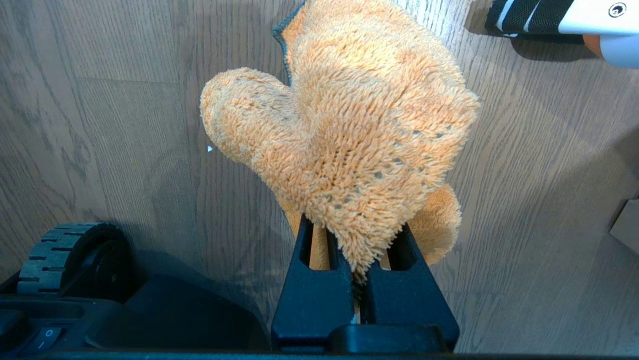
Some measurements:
The estimated depth of the surface at (607, 274) from the camera is 19 inches.
From the look of it, the surface at (562, 110) is 15 inches from the camera.
The surface at (581, 33) lies at roughly 10 inches from the camera.
From the look of it, the surface at (576, 307) is 20 inches from the camera.
The depth of the surface at (541, 330) is 21 inches.
